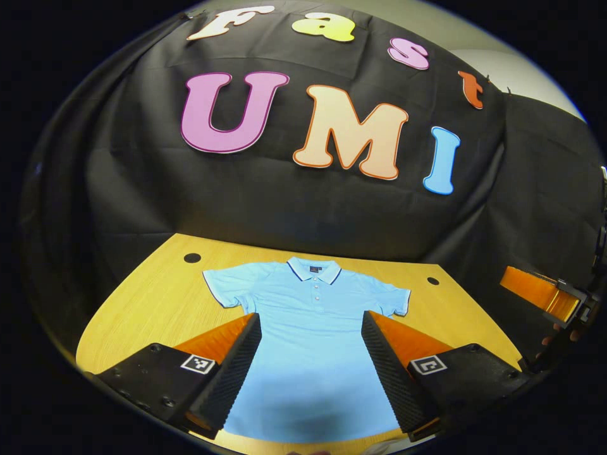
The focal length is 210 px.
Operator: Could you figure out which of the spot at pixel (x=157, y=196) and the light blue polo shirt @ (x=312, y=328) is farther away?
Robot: spot at pixel (x=157, y=196)
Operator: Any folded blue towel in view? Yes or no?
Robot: No
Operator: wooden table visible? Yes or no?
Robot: Yes
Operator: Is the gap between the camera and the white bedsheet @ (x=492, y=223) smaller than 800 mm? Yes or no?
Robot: White bedsheet not found
